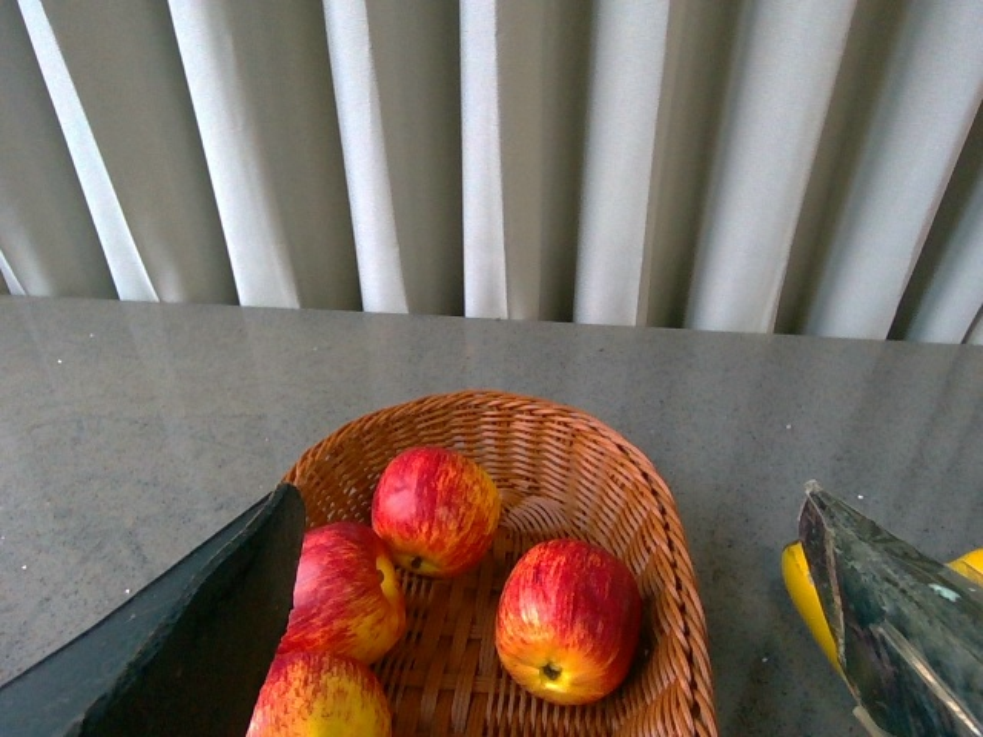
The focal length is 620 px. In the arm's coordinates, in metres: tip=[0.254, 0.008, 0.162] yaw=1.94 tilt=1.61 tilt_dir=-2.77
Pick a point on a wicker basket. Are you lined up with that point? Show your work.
Wicker basket: at (678, 539)
Spot straight below the gripper: below the picture
Offset right in the picture ≈ 0.090 m
Offset up in the picture ≈ 0.159 m
Picture right, in the arm's axes = (cos(yaw), sin(yaw)) = (cos(1.94), sin(1.94)) = (-0.361, 0.933)
Picture up, in the arm's axes = (-sin(yaw), cos(yaw)) = (-0.933, -0.361)
Move = offset right * picture right + offset up * picture up = 0.090 * (-0.361, 0.933) + 0.159 * (-0.933, -0.361) = (-0.181, 0.027) m
New position = tip + move = (0.254, 0.008) + (-0.181, 0.027) = (0.073, 0.035) m
Length of the move = sqrt((-0.181)^2 + 0.027^2) = 0.183 m
Lined up (within 0.02 m)? 0.183 >= 0.02, so no
